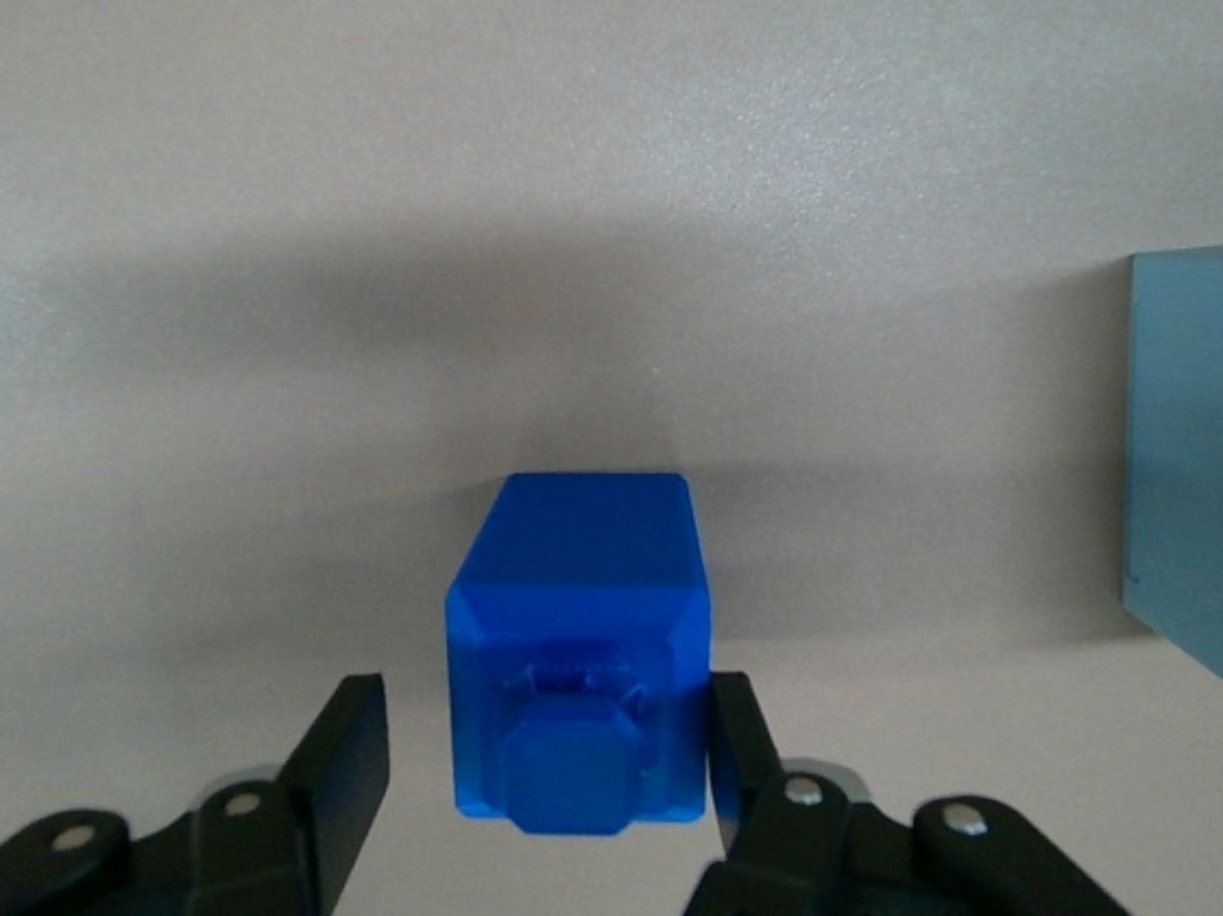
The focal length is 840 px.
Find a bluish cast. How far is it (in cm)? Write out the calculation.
Location: (1217, 467)
Opposite edges: (1207, 249), (1207, 666)
Size in the image = 666 − 249 = 417 px
Real size ≈ 8.9 cm
Distance from the camera = focal length × real size / size in the image = 840 × 8.9 / 417 = 17.9 cm
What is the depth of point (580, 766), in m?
0.133
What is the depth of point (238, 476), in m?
0.212
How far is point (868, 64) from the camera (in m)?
0.192
